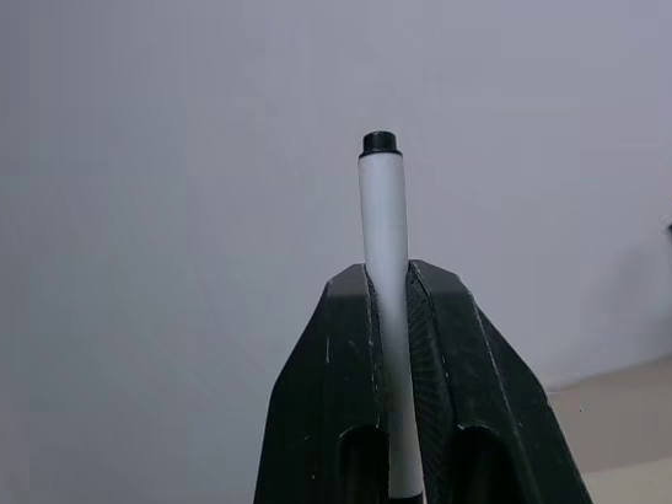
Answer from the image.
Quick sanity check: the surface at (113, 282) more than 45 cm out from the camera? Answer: Yes
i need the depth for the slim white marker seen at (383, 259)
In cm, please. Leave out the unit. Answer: 9.6
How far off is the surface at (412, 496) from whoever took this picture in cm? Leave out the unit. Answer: 9.2
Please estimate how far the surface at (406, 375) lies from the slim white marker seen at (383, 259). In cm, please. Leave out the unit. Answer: 2.2
